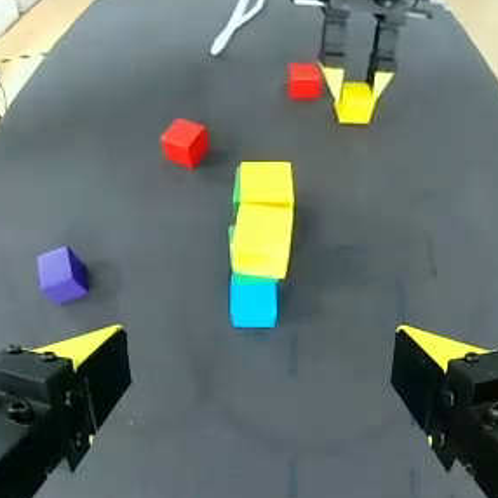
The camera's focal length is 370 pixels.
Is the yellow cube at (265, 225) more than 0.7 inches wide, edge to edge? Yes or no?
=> Yes
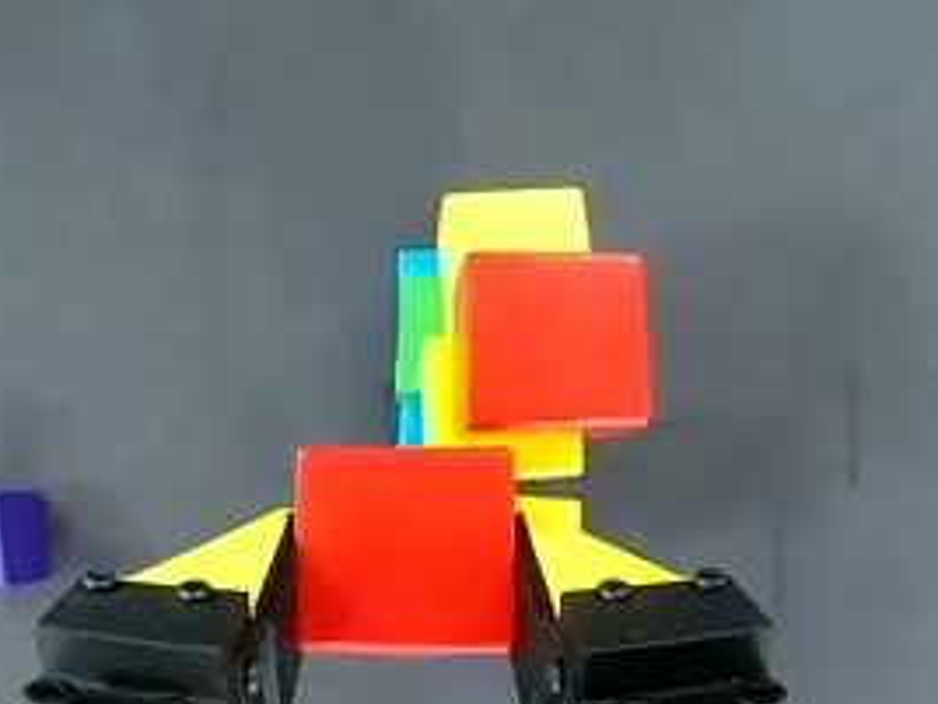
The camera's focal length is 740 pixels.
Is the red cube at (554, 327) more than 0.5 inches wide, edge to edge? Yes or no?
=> Yes
